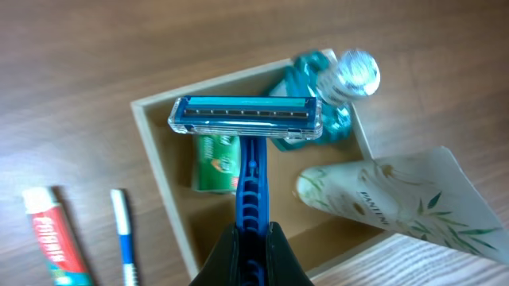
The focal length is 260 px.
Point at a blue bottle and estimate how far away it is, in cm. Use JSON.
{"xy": [342, 80], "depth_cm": 16.2}
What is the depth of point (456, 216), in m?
0.141
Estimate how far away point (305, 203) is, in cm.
32.7
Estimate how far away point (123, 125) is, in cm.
29.7
